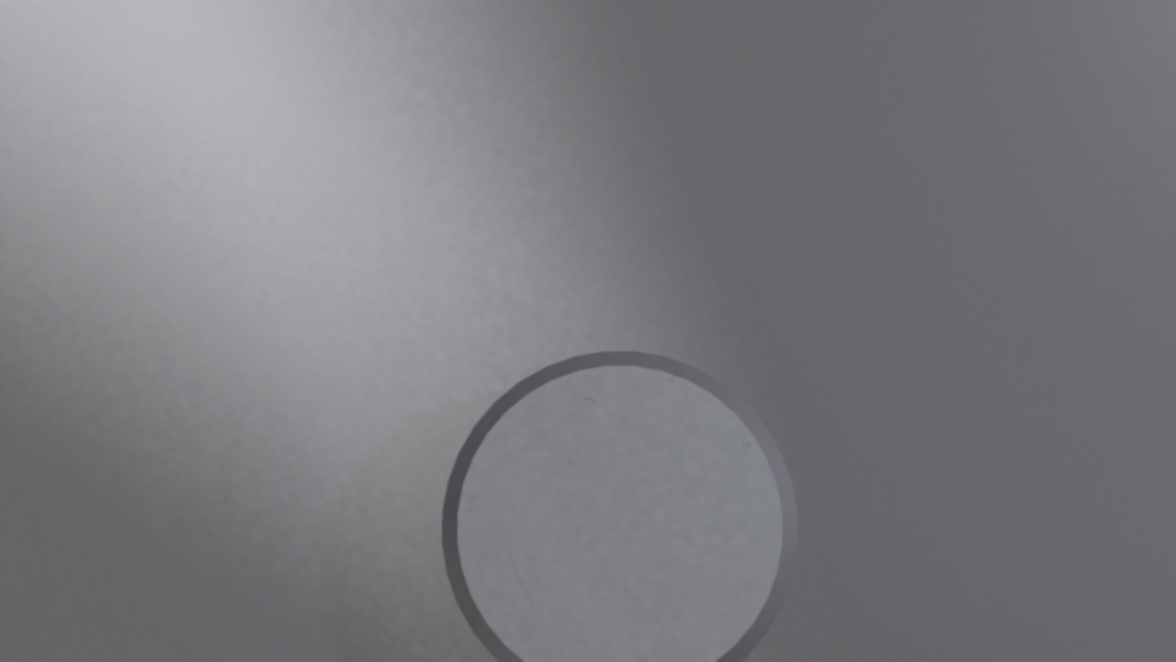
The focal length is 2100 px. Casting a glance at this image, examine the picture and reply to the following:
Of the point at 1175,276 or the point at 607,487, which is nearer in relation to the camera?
the point at 607,487

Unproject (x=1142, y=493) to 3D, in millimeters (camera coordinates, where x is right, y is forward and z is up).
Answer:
(140, 530, -41)

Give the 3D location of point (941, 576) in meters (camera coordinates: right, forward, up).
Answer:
(0.089, 0.528, -0.062)

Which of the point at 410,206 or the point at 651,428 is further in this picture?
the point at 410,206

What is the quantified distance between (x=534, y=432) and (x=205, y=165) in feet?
0.388

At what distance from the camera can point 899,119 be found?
0.543 meters

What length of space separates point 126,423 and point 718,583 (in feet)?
0.521

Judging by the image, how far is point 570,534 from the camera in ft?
1.627

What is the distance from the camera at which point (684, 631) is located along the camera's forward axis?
493 mm

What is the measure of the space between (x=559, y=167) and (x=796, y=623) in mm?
131

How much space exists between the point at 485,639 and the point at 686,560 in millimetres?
51

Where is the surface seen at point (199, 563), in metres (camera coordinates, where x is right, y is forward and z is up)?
(-0.098, 0.532, -0.059)

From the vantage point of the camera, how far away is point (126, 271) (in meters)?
0.541

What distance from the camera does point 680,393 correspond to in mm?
500

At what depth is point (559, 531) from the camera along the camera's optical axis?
0.496 m

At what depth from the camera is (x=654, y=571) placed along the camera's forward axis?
1.622ft

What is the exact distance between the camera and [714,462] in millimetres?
497

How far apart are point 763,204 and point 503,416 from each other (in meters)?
0.093

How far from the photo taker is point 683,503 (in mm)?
496
